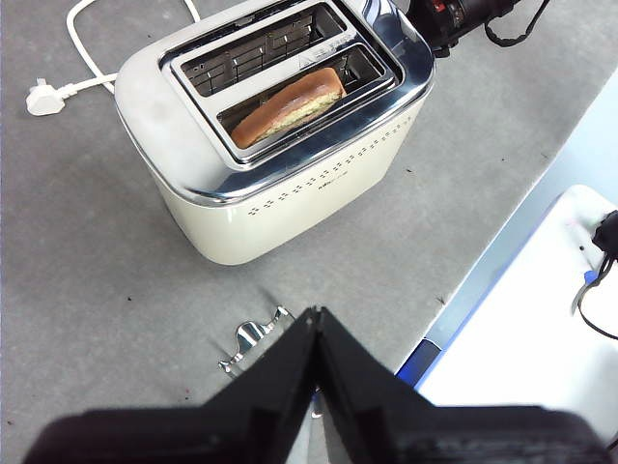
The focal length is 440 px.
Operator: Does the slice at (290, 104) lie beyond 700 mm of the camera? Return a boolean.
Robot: false
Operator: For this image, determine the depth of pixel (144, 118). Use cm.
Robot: I'd estimate 31.8 cm.
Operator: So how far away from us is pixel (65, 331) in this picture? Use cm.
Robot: 43.5 cm, roughly.
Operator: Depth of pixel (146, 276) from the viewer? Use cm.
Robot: Close to 46.2 cm.
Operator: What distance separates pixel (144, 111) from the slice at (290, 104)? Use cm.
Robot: Around 10.6 cm, point to point.
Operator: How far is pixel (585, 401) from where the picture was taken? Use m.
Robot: Around 0.470 m.
